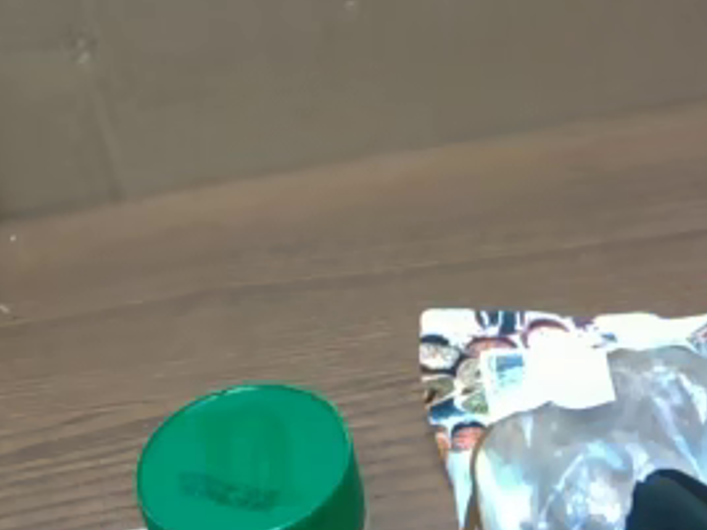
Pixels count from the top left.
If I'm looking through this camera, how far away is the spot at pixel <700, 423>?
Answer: 315 mm
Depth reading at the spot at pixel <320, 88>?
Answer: 597 mm
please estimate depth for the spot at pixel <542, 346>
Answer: 352 mm
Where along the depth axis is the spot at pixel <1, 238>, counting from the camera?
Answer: 606 mm
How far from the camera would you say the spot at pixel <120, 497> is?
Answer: 363 mm
